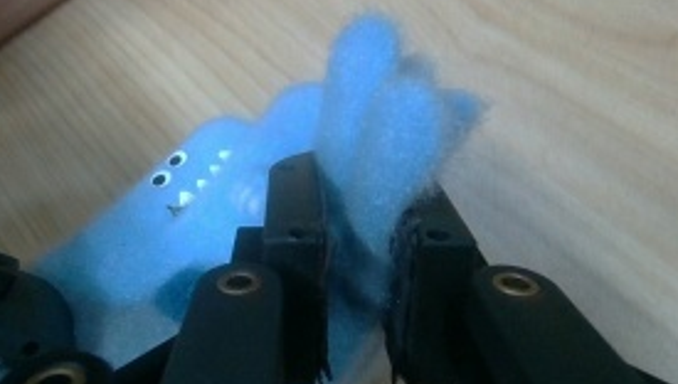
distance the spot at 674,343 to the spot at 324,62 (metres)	0.138
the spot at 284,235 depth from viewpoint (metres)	0.074
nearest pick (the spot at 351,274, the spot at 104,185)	spot at 351,274
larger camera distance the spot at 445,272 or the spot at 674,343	spot at 674,343
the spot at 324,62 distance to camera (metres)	0.201
